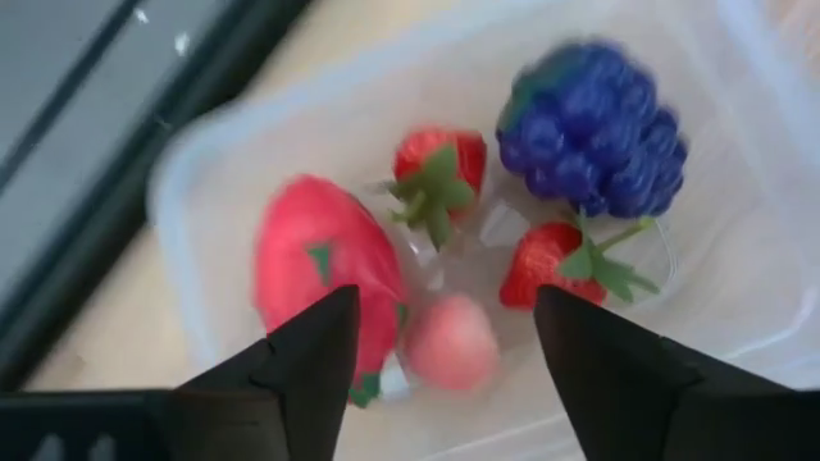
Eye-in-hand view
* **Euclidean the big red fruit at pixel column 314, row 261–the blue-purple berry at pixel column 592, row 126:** 3 inches
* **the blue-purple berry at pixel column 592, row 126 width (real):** 2 inches
